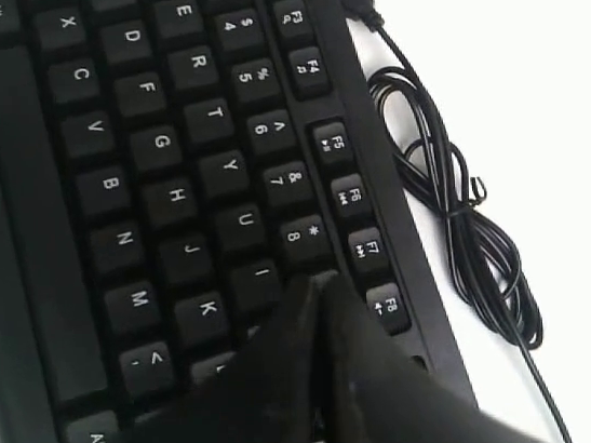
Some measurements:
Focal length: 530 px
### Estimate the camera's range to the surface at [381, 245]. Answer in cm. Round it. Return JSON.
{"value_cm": 17}

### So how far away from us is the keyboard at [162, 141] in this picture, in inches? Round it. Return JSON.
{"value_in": 7}

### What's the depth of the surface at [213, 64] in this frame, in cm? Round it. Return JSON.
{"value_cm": 18}

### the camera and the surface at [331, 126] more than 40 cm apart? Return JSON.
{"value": false}

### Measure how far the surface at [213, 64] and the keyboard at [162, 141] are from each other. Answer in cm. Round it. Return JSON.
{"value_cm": 3}

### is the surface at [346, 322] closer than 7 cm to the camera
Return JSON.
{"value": false}

